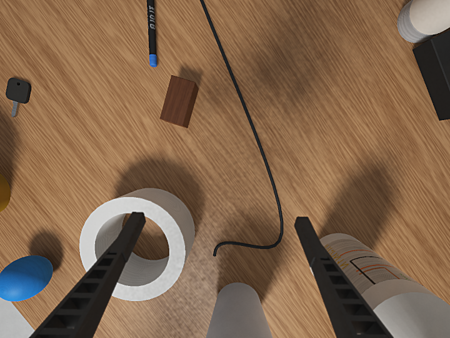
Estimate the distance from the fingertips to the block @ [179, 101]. Distance is 138 mm.
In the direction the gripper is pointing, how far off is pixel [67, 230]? Looks like 80 mm.
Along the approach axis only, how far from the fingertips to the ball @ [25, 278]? It's 30 mm.
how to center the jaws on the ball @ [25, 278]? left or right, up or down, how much Move the gripper 215 mm left and 121 mm down.
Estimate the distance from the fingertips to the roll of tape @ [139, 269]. 163 mm, roughly.
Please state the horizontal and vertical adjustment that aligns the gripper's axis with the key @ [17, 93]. I'd say 243 mm left and 47 mm up.
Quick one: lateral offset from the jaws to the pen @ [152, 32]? Maybe 78 mm left.
